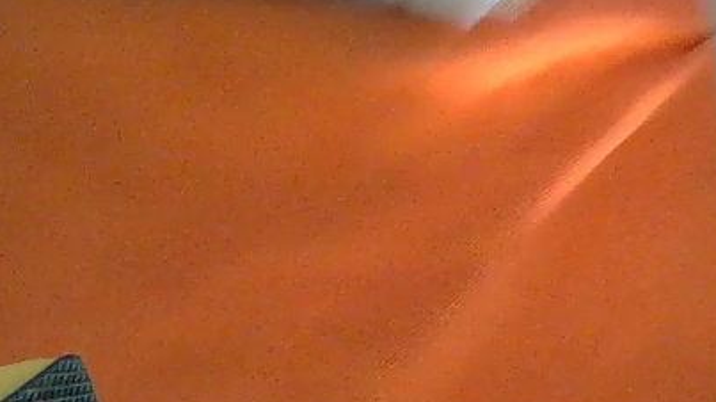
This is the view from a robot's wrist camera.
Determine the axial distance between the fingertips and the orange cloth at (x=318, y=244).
0.105 m
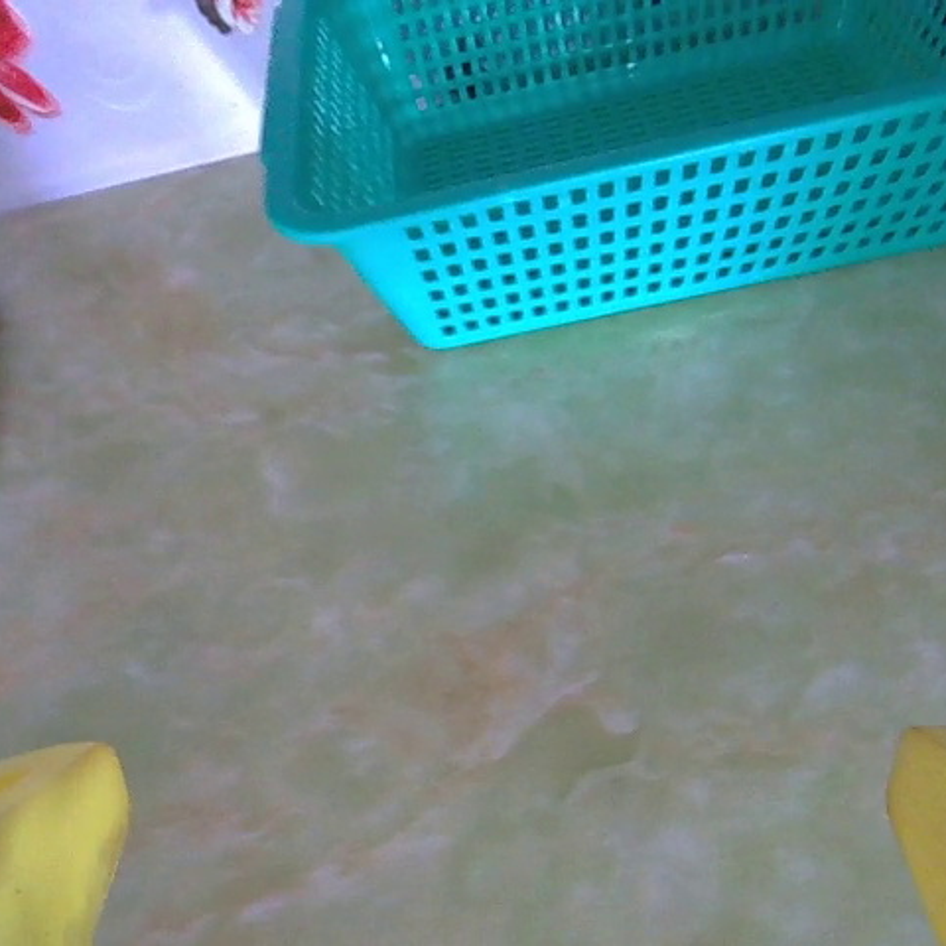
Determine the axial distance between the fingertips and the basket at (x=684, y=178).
0.239 m
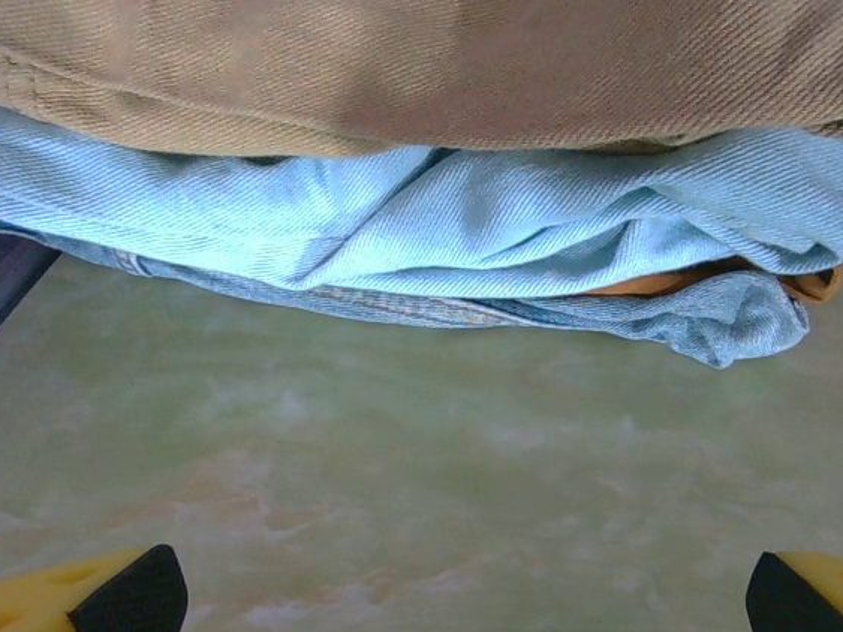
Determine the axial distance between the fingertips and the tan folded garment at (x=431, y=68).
0.094 m
